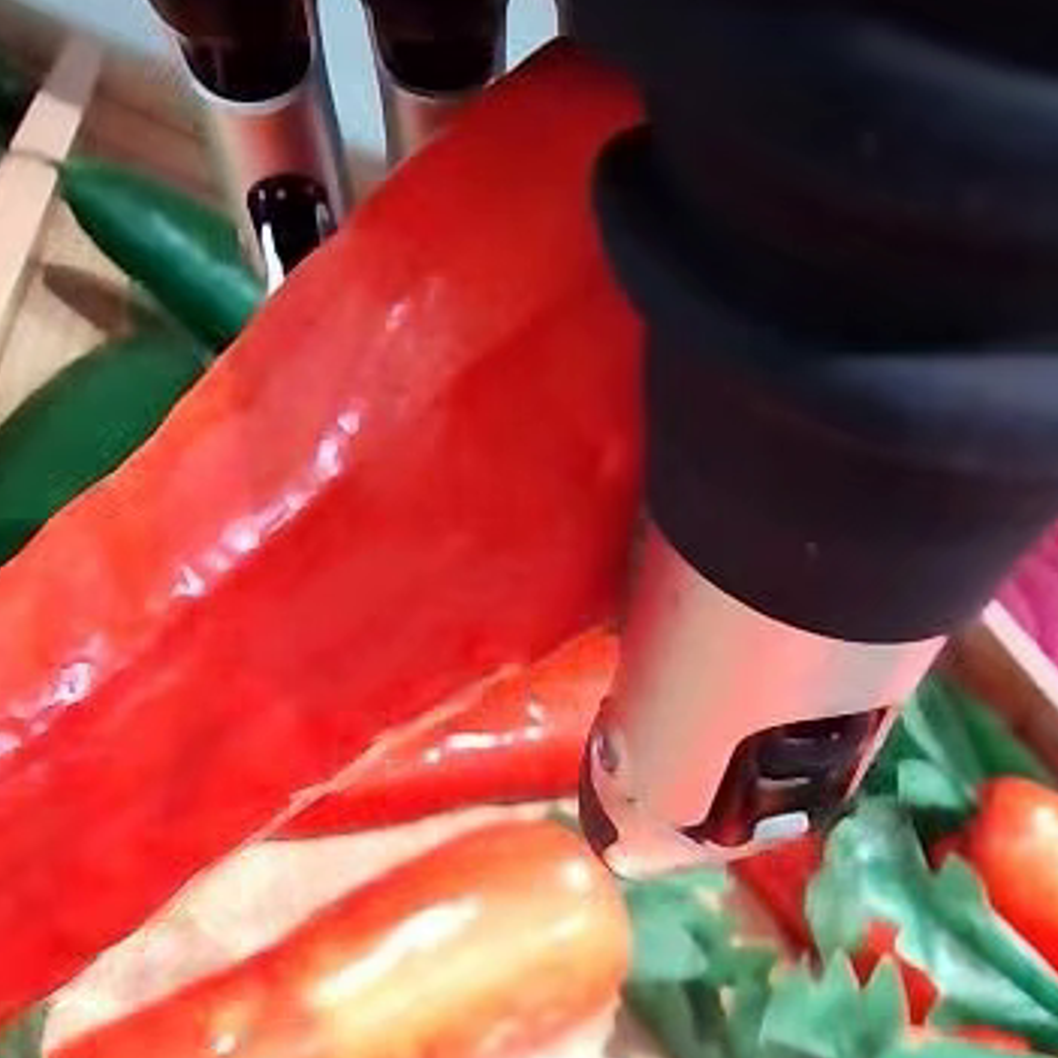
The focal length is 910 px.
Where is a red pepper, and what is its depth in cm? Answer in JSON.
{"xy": [381, 513], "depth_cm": 8.5}
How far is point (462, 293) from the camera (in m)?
0.084
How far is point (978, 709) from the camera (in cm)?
36.1
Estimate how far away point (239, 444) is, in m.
0.087
